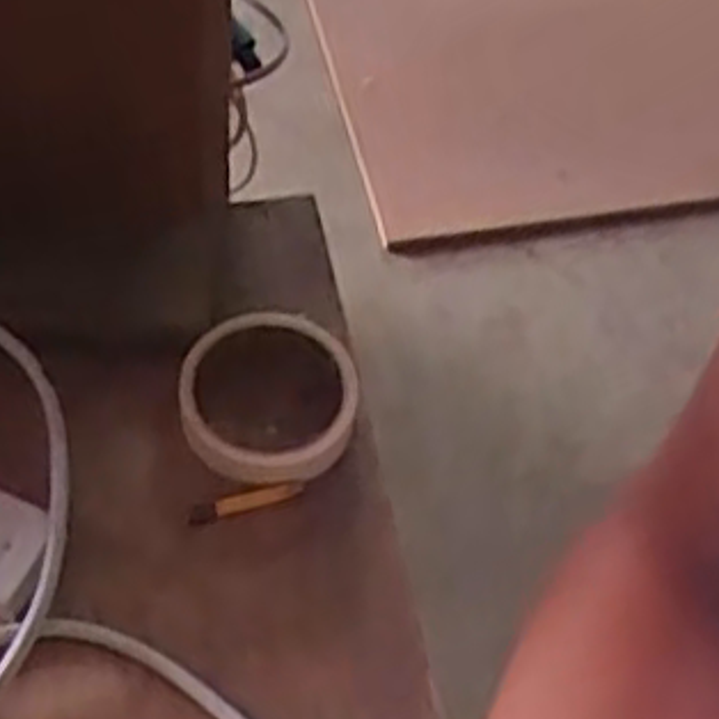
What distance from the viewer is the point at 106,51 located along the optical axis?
819 millimetres

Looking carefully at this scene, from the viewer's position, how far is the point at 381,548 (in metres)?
0.640

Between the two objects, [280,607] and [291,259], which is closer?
[280,607]

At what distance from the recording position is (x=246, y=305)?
2.242ft

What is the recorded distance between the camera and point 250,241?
2.350 feet

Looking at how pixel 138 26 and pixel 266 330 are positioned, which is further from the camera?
pixel 138 26

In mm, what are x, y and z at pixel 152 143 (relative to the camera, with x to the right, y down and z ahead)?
(-152, -158, 945)

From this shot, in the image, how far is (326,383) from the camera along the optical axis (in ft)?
2.288

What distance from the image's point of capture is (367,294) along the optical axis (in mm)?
1792

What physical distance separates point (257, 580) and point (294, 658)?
0.141 feet

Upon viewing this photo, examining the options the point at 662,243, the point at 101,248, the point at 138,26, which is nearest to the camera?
the point at 101,248

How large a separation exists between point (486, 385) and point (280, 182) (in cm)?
43.8

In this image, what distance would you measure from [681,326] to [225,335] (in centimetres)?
122.5

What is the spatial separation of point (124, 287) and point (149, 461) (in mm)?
93

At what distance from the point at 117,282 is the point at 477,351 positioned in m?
1.142

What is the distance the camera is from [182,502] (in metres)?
0.638

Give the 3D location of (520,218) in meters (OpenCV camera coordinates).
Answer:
(0.241, -0.212, 1.990)

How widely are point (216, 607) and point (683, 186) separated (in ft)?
5.893

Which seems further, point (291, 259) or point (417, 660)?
point (291, 259)

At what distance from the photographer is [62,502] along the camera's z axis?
1.981 ft

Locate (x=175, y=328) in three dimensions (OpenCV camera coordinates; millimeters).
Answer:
(-95, -16, 666)

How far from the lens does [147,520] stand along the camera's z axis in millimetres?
631

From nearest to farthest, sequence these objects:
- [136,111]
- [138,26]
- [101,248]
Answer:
[101,248]
[138,26]
[136,111]
